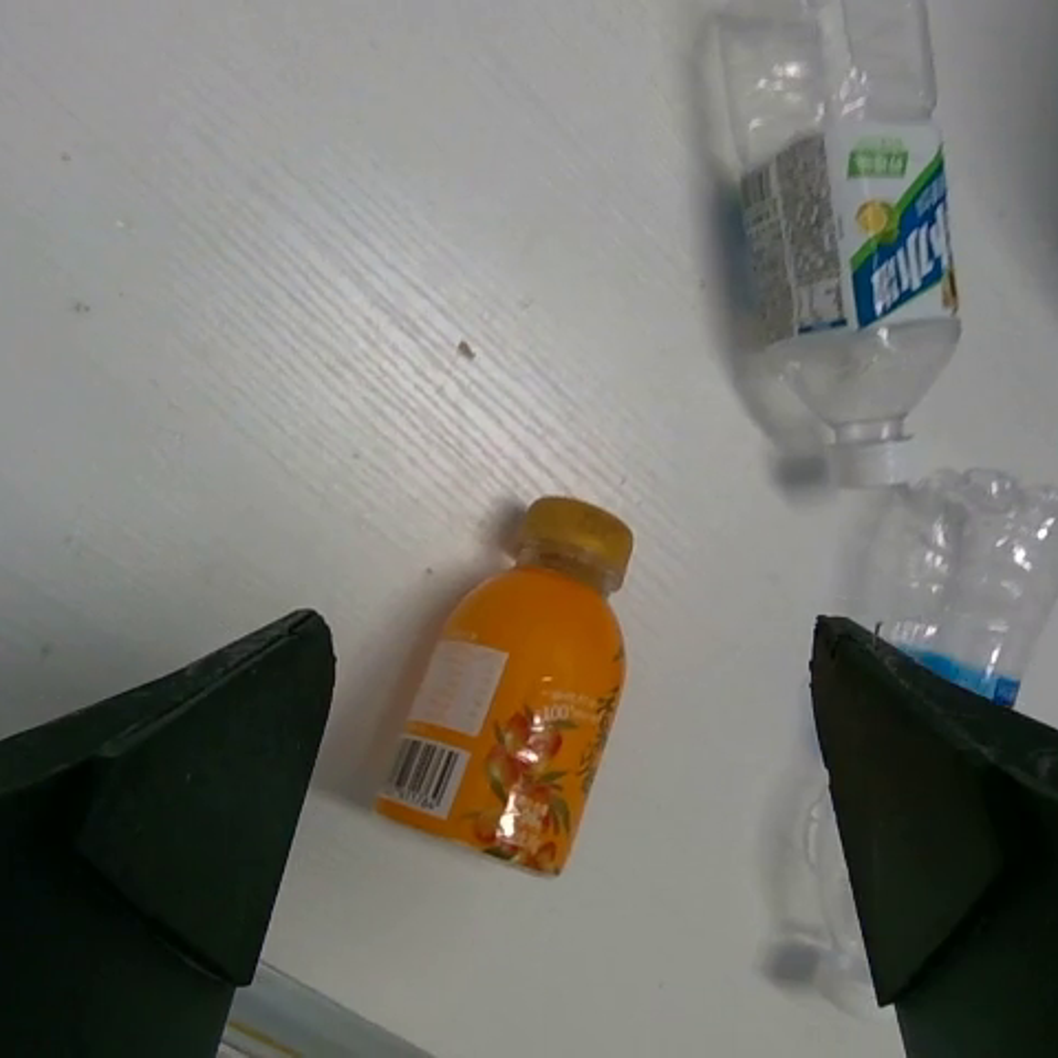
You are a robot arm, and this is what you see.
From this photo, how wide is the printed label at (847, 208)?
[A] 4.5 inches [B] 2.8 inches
B
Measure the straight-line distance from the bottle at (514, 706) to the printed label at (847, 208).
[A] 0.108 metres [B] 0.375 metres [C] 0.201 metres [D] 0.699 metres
C
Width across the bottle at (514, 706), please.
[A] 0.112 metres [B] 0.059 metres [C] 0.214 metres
B
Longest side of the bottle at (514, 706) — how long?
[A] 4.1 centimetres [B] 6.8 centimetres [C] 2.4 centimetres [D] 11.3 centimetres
D
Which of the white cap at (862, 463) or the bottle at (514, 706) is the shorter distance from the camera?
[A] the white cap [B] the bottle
B
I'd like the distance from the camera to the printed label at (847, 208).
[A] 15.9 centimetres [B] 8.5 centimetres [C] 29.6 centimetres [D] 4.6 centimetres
C
